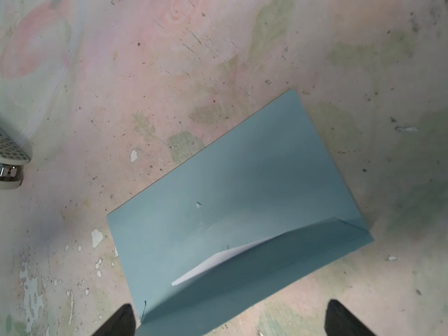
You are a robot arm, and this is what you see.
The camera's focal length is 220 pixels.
[request] Does sliding the cream stapler at [0, 155] across to the envelope at [234, 194] bring it closer to the camera or take it farther from the camera?
A) closer
B) farther
[reply] A
[request] choose left or right: which way must the cream stapler at [0, 155] move to be horizontally centred in the image?
A) left
B) right
[reply] B
[request] Seen from the wrist camera, is moving the cream stapler at [0, 155] toward the envelope at [234, 194] a move to the right or to the left?
A) right
B) left
[reply] A
